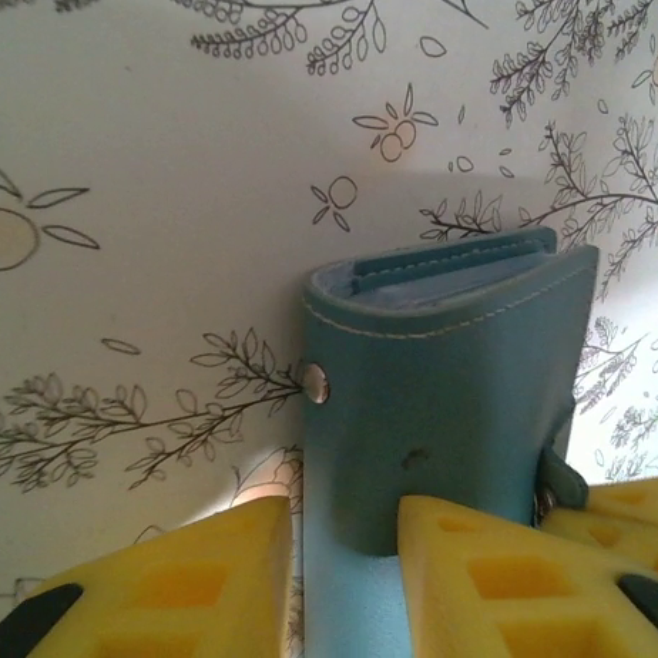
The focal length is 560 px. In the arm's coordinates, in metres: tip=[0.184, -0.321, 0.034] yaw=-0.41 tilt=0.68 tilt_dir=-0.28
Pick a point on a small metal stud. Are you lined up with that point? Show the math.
Small metal stud: pixel (316, 383)
Spot straight below the gripper: (350, 520)
Offset right in the image ≈ -0.001 m
Offset up in the image ≈ 0.024 m
Image right, in the arm's axes = (cos(yaw), sin(yaw)) = (cos(-0.41), sin(-0.41)) = (0.917, -0.399)
Image up, in the arm's axes = (-sin(yaw), cos(yaw)) = (0.399, 0.917)
Move = offset right × image right + offset up × image up = -0.001 × (0.917, -0.399) + 0.024 × (0.399, 0.917) = (0.009, 0.022) m
New position = tip + move = (0.184, -0.321) + (0.009, 0.022) = (0.193, -0.299) m
Length of the move = √(0.009² + 0.022²) = 0.024 m
Lined up (within 0.02 m)? 0.024 ≥ 0.02, so no
